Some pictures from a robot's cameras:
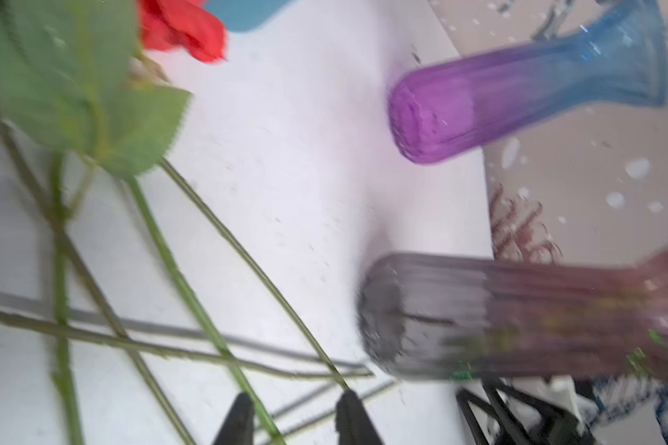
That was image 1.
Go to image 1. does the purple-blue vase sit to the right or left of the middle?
Right.

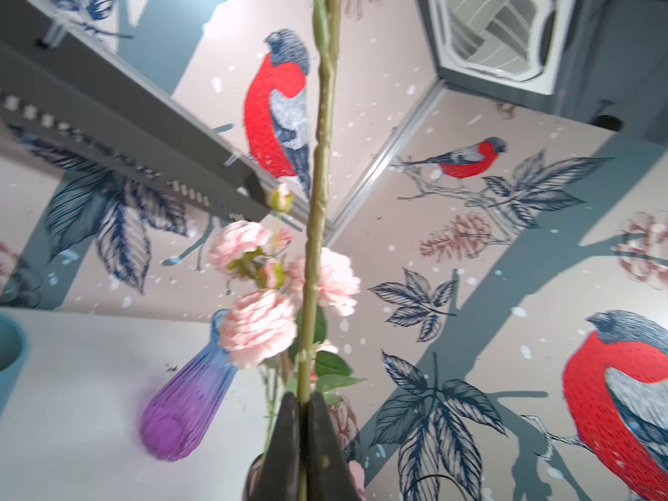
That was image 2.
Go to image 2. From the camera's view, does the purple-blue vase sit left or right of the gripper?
Left.

